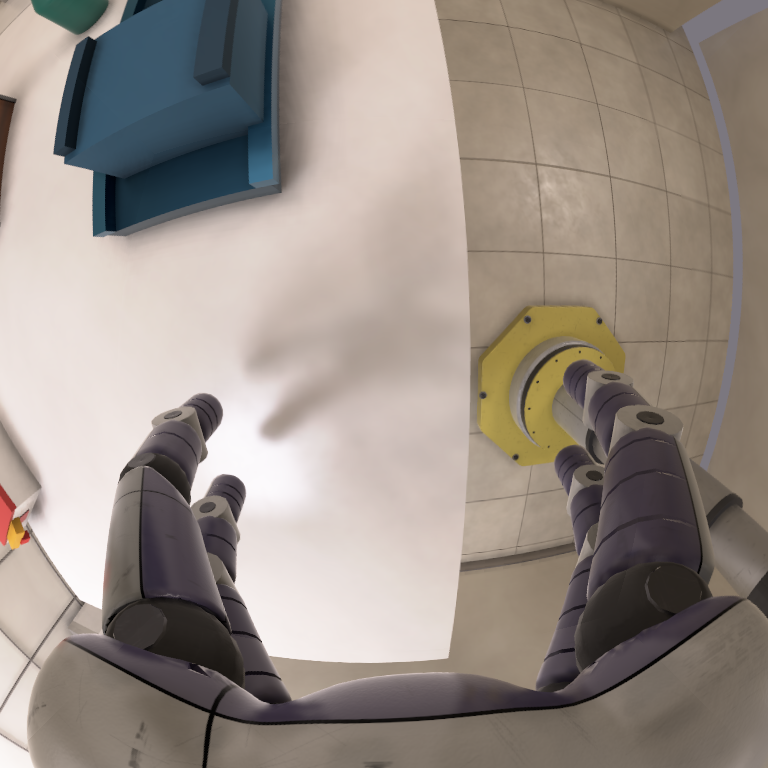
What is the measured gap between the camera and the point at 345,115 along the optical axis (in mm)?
178

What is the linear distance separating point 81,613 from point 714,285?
2.76 meters

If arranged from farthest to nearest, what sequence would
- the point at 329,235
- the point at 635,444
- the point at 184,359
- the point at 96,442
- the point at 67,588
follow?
the point at 67,588 → the point at 96,442 → the point at 184,359 → the point at 329,235 → the point at 635,444

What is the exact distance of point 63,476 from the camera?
0.28 meters

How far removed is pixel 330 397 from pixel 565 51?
1.47 meters

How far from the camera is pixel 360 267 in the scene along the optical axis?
0.697ft

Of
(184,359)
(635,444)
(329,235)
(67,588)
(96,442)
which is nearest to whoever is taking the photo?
(635,444)

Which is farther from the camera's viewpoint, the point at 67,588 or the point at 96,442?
the point at 67,588

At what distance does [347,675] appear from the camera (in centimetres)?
85.2

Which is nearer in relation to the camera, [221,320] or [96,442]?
[221,320]

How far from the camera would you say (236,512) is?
18.5 cm

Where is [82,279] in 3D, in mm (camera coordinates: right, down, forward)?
(-269, -93, 208)

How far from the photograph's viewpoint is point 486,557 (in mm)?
1329

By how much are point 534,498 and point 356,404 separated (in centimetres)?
124.9

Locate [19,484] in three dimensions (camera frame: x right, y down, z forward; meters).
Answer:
(-0.495, 0.137, 0.253)

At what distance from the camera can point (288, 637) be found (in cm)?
34.7

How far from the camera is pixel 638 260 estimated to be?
0.93 m

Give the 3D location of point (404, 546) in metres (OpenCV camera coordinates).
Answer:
(0.019, 0.148, 0.286)

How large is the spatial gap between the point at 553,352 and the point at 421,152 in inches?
33.76

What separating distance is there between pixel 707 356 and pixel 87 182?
1.91m

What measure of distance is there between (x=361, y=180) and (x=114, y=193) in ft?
0.62

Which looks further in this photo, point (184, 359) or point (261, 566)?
point (261, 566)

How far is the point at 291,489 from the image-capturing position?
0.874ft
